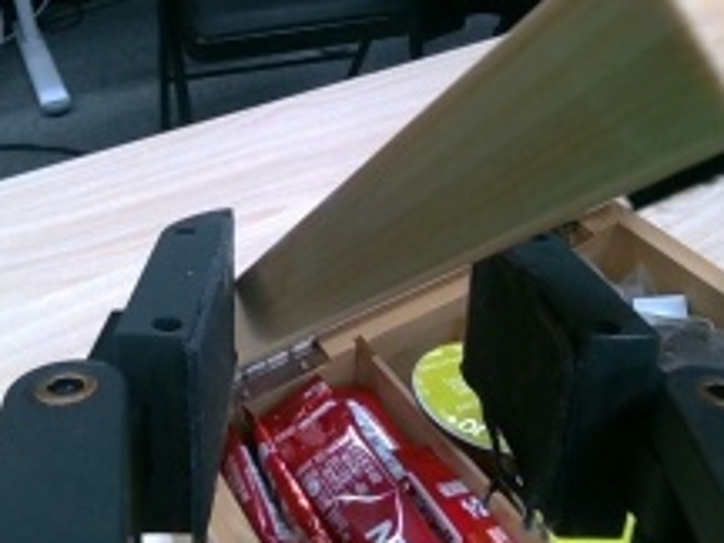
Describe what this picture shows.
Two black gripper fingers reach over an open, divided wooden box containing red packets and a yellow-green item, on a light wood table with a dark chair behind it.
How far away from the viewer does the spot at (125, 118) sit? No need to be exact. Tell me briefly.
The camera is 166 centimeters from the spot at (125, 118).
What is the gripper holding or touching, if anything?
It doesn't appear to be holding anything.
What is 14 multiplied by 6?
84
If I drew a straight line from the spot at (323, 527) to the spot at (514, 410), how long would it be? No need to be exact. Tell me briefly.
It comes to 14 centimeters.
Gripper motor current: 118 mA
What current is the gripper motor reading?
The gripper motor current reads 118 mA.
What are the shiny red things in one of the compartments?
They are red packets with white printing on them.
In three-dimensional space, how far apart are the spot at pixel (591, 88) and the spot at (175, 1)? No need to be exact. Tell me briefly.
Close to 124 centimeters.
